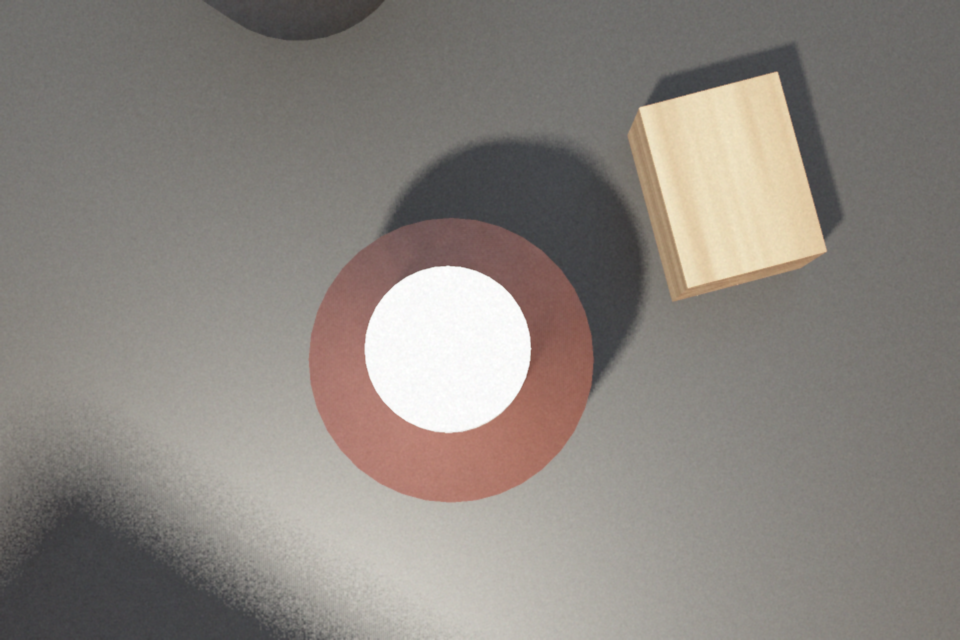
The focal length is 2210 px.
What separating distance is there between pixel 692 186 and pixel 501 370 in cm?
11.2

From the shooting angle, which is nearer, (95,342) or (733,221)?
(733,221)

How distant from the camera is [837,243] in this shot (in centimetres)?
53.6

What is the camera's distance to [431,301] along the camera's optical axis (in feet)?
1.318

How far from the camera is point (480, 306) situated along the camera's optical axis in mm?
402

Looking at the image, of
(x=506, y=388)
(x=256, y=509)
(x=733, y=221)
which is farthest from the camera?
(x=256, y=509)

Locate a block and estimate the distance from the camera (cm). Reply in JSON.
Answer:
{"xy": [725, 186], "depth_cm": 49.6}

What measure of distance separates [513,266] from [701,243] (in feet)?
0.253

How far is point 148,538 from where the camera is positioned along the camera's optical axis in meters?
0.532

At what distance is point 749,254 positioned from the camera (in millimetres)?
495

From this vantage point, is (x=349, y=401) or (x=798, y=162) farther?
(x=798, y=162)

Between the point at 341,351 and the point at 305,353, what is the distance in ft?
0.349

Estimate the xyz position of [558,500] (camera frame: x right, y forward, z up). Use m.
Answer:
(0.019, 0.532, -0.044)

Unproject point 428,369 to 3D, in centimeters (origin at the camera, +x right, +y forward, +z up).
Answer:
(-0.9, 40.1, -0.9)

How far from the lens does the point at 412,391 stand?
40.0 cm

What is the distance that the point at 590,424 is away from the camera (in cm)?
53.3

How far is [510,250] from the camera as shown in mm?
436

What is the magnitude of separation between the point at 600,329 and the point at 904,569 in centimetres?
9.3
